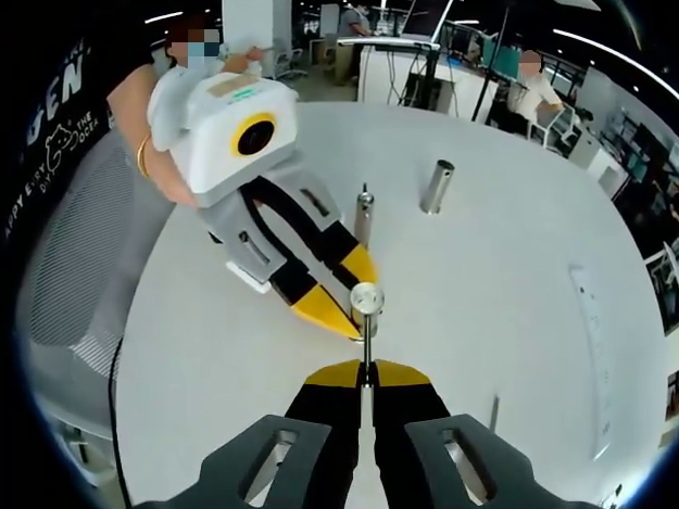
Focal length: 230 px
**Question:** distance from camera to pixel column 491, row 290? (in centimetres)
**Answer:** roughly 19.4 centimetres

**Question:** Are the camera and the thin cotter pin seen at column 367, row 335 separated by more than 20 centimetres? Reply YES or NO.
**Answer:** NO

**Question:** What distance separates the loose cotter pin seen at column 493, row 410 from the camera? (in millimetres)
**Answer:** roughly 129 millimetres

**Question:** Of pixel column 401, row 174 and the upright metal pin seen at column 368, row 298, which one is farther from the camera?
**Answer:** pixel column 401, row 174

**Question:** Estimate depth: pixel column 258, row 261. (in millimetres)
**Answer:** roughly 132 millimetres

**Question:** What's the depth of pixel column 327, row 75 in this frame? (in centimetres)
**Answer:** roughly 316.5 centimetres

